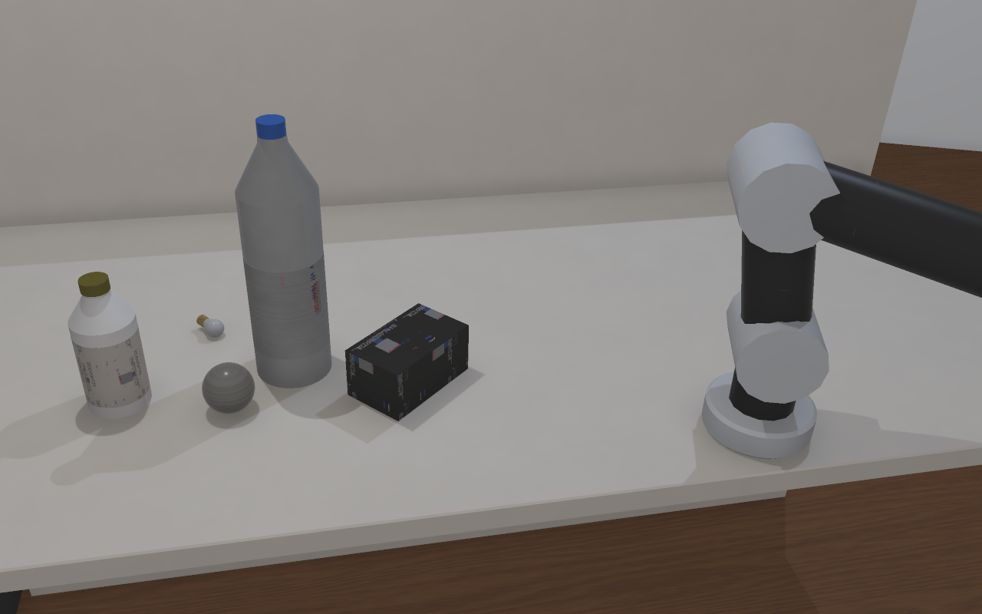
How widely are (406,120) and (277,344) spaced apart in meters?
0.514

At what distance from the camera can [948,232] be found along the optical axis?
82.2 cm

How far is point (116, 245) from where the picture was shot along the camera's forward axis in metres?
1.372

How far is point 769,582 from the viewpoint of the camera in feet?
6.190

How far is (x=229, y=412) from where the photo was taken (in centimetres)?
104.3

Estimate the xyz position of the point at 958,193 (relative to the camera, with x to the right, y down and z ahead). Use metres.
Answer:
(1.702, -0.412, 3.460)

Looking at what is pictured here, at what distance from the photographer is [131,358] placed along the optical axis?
102.5cm

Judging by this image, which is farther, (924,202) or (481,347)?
(481,347)

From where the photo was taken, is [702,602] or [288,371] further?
[702,602]

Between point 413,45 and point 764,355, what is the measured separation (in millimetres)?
722

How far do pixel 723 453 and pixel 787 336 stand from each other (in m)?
0.159

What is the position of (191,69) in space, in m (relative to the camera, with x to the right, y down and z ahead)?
(-0.424, -0.336, 1.344)

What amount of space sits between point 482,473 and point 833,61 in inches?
38.53

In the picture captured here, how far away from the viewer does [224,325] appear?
120.9cm

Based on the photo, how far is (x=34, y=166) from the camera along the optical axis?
4.502 ft

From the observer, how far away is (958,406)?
3.649ft
